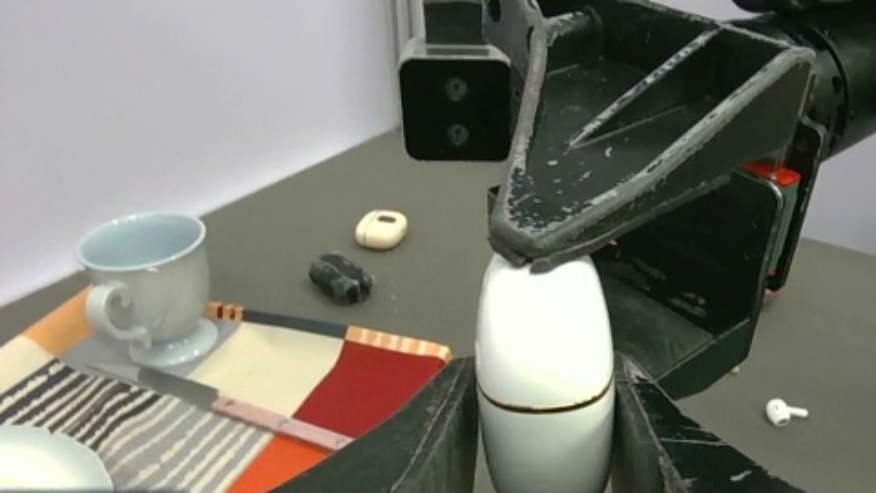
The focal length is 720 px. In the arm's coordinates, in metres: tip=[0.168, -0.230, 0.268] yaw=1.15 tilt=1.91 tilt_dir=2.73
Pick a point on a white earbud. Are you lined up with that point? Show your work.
White earbud: at (782, 411)
Going straight down, the gripper lands at: (539, 374)
Offset right in the image ≈ 0.174 m
Offset up in the image ≈ 0.279 m (measured in the arm's xy plane; from this camera angle, the point appears below the landing spot)
Image right, in the arm's axes = (cos(yaw), sin(yaw)) = (cos(1.15), sin(1.15)) = (0.408, 0.913)
Image up, in the arm's axes = (-sin(yaw), cos(yaw)) = (-0.913, 0.408)
Move = offset right × image right + offset up × image up = 0.174 × (0.408, 0.913) + 0.279 × (-0.913, 0.408) = (-0.184, 0.273) m
New position = tip + move = (0.168, -0.230) + (-0.184, 0.273) = (-0.016, 0.043) m
Distance to move = √((-0.184)² + 0.273²) = 0.329 m
Lined up (within 0.02 m)? 0.329 ≥ 0.02, so no
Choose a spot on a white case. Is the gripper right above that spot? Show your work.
White case: at (544, 393)
Going straight down, the gripper lands at: (539, 374)
Offset right in the image ≈ 0.001 m
Offset up in the image ≈ -0.032 m
Image right, in the arm's axes = (cos(yaw), sin(yaw)) = (cos(1.15), sin(1.15)) = (0.408, 0.913)
Image up, in the arm's axes = (-sin(yaw), cos(yaw)) = (-0.913, 0.408)
Move = offset right × image right + offset up × image up = 0.001 × (0.408, 0.913) + (-0.032) × (-0.913, 0.408) = (0.030, -0.012) m
New position = tip + move = (0.168, -0.230) + (0.030, -0.012) = (0.198, -0.242) m
Distance to move = √(0.030² + (-0.012)²) = 0.032 m
Lined up (within 0.02 m)? 0.032 ≥ 0.02, so no
